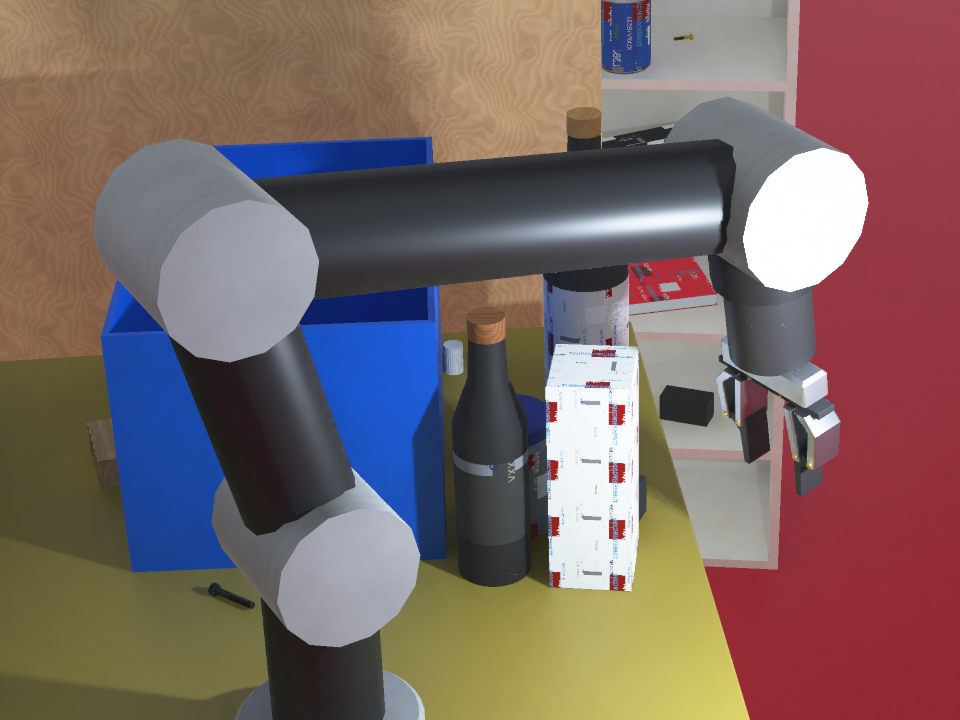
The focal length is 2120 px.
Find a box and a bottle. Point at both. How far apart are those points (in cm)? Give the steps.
Box: at (592, 466), depth: about 165.5 cm
Bottle: at (490, 461), depth: about 166.3 cm
Gap in the image plane: about 7.9 cm
Depth gap = 166.3 - 165.5 = 0.8 cm
Total distance = sqrt(gap in the image plane^2 + depth gap^2) = sqrt(7.9^2 + 0.8^2) = 7.9 cm
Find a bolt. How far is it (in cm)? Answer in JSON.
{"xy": [219, 591], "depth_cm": 171.4}
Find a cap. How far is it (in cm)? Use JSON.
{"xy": [453, 357], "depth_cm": 202.6}
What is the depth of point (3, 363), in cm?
208.7
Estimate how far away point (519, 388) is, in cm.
200.8
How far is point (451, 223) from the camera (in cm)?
134.7
